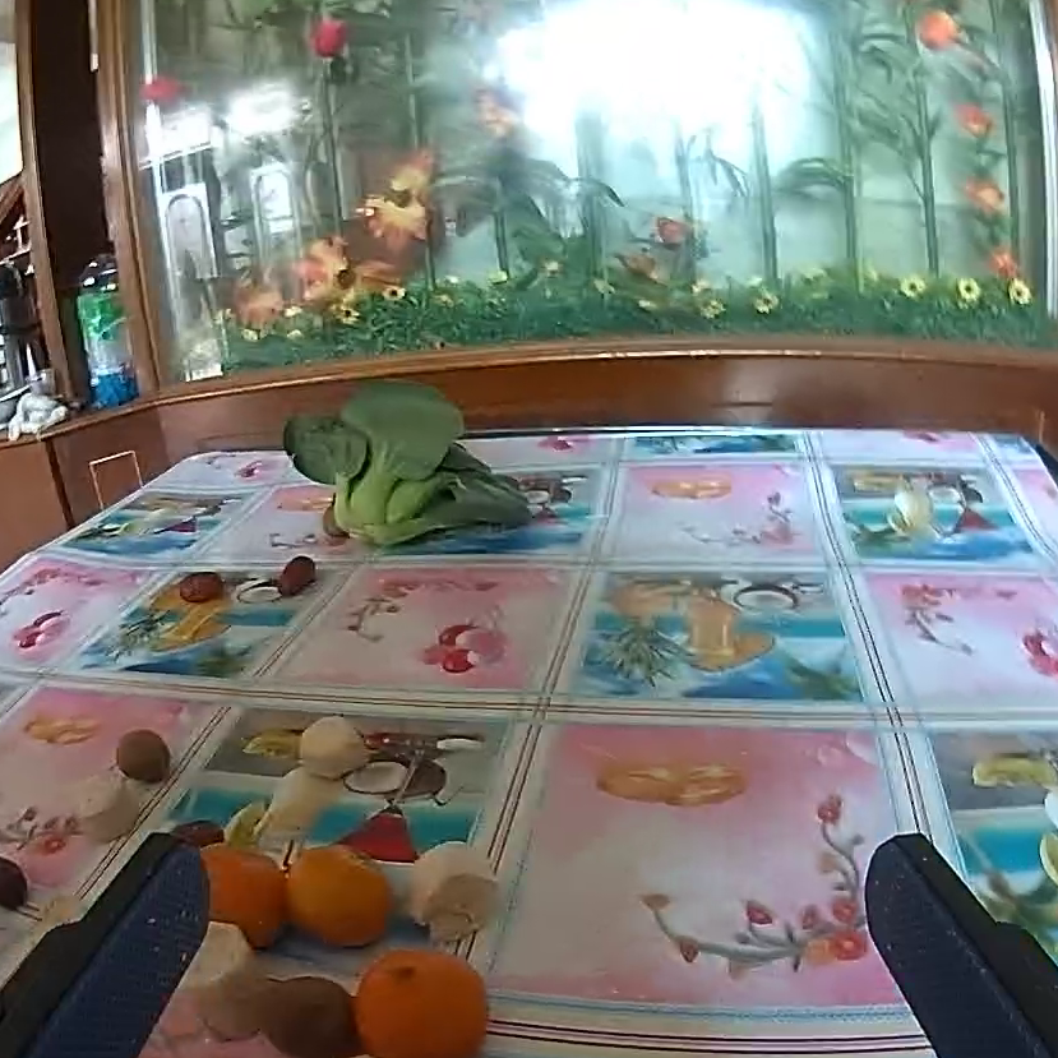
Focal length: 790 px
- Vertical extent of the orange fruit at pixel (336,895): 1.1 inches
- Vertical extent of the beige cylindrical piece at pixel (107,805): 0.6 inches
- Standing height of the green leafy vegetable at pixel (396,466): 3.4 inches
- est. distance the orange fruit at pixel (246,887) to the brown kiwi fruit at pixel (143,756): 4.4 inches
